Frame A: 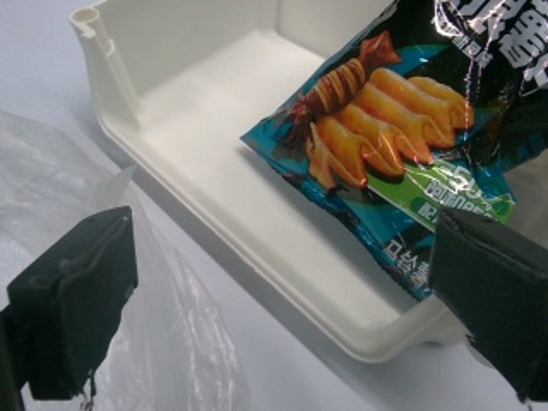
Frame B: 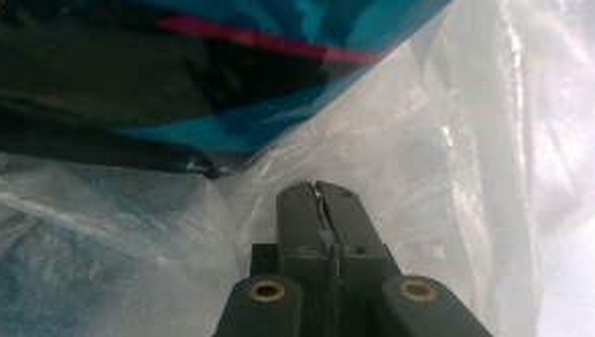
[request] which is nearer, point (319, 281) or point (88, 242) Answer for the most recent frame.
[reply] Point (319, 281).
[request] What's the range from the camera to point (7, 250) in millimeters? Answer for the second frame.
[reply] Approx. 115 millimeters.
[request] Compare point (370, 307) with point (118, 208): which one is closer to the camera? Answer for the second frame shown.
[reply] Point (370, 307).
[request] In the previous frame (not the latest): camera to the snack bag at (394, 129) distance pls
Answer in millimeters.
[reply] Approx. 187 millimeters.
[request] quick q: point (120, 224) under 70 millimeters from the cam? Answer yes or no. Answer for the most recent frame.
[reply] No.
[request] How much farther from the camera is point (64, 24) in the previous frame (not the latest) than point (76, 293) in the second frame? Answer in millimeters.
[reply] 245 millimeters.
